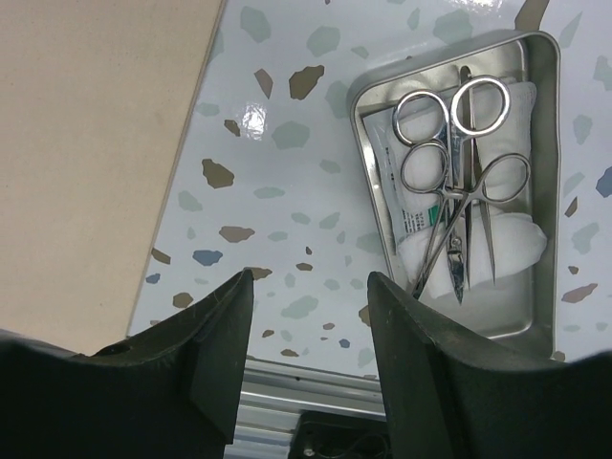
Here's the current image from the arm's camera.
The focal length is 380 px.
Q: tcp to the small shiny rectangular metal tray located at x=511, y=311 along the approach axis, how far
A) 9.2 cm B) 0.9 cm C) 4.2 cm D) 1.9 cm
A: C)
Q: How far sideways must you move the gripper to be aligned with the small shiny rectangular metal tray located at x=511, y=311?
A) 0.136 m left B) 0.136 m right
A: B)
